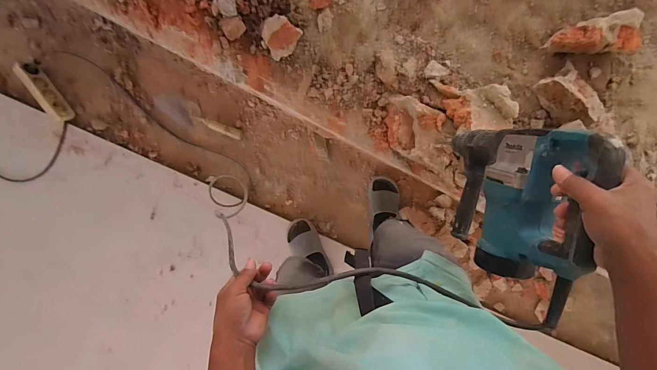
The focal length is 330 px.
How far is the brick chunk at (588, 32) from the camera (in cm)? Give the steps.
Edges: (544, 44), (641, 43)
Physical size ≈ 25.7 cm
Size in the image = sqrt((641 - 544)^2 + (44 - 43)^2) = 97 px
Distance = focal length * physical size / size in the image = 330 * 25.7 / 97 = 87.4 cm
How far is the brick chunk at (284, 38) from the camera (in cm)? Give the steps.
Edges: (262, 23), (294, 50)
Physical size ≈ 10.8 cm
Size in the image = sqrt((294 - 262)^2 + (50 - 23)^2) = 42 px
Distance = focal length * physical size / size in the image = 330 * 10.8 / 42 = 84.9 cm
